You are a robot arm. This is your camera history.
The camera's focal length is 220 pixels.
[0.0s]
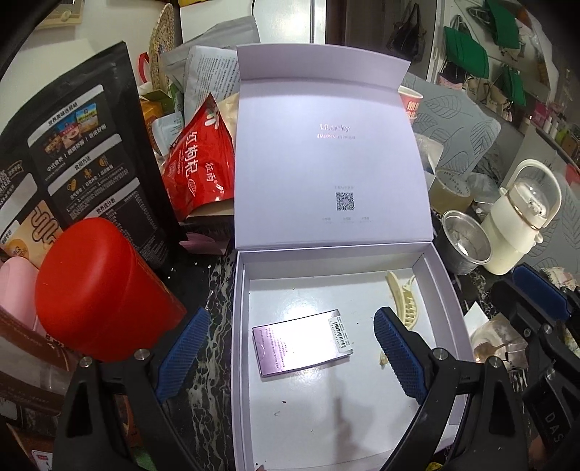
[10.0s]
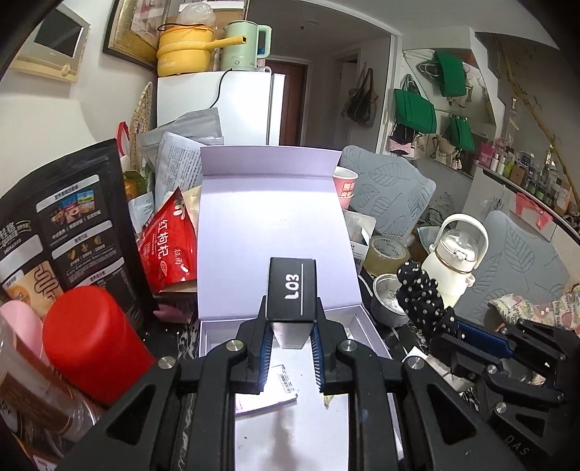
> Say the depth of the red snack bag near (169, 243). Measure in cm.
The camera's distance to the red snack bag near (169, 243) comes out to 28.5 centimetres.
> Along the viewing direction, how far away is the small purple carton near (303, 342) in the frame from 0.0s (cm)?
From where the picture was taken, the small purple carton near (303, 342) in the frame from 0.0s is about 19.8 centimetres away.
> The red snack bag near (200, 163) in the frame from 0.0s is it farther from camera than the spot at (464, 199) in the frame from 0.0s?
Nope.
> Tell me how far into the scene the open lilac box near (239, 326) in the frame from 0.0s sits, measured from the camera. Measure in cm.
Seen from the camera, the open lilac box near (239, 326) in the frame from 0.0s lies at a depth of 18.7 centimetres.
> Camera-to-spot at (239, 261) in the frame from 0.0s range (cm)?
The distance between the lens and the spot at (239, 261) in the frame from 0.0s is 21.3 centimetres.
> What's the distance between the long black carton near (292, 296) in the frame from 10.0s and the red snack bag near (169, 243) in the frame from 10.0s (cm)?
The distance of the long black carton near (292, 296) in the frame from 10.0s from the red snack bag near (169, 243) in the frame from 10.0s is about 25.1 centimetres.
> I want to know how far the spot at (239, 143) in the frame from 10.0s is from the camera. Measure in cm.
From where the picture was taken, the spot at (239, 143) in the frame from 10.0s is about 81.8 centimetres away.
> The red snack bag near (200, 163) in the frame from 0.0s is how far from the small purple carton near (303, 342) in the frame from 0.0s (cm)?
The straight-line distance between the small purple carton near (303, 342) in the frame from 0.0s and the red snack bag near (200, 163) in the frame from 0.0s is 21.8 centimetres.
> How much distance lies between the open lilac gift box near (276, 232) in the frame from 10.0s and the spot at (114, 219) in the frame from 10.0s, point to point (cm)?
The Euclidean distance from the open lilac gift box near (276, 232) in the frame from 10.0s to the spot at (114, 219) in the frame from 10.0s measures 21.7 centimetres.
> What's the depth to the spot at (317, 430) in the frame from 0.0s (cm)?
The spot at (317, 430) in the frame from 0.0s has a depth from the camera of 15.5 centimetres.
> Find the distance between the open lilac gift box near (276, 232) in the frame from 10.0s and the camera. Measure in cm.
The depth of the open lilac gift box near (276, 232) in the frame from 10.0s is 31.5 centimetres.
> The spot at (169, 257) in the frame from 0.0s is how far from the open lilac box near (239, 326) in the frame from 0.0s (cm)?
The segment joining the open lilac box near (239, 326) in the frame from 0.0s and the spot at (169, 257) in the frame from 0.0s has a length of 14.0 centimetres.
